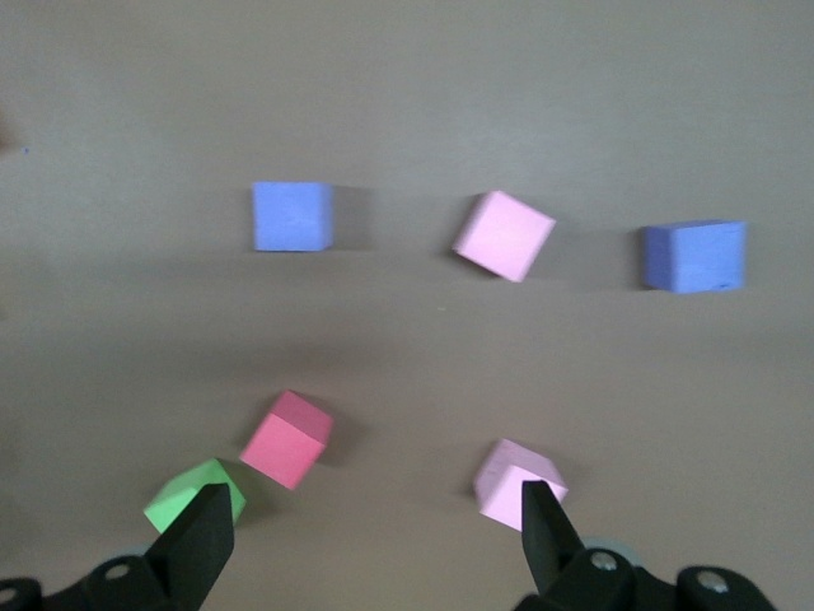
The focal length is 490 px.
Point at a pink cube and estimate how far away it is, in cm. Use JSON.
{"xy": [289, 439], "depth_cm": 47.0}
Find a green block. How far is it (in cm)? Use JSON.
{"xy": [179, 490], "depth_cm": 49.5}
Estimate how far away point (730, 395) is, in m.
0.521
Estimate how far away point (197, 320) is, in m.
0.507
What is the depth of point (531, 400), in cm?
52.3
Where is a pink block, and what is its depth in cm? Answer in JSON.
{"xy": [504, 236], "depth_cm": 43.0}
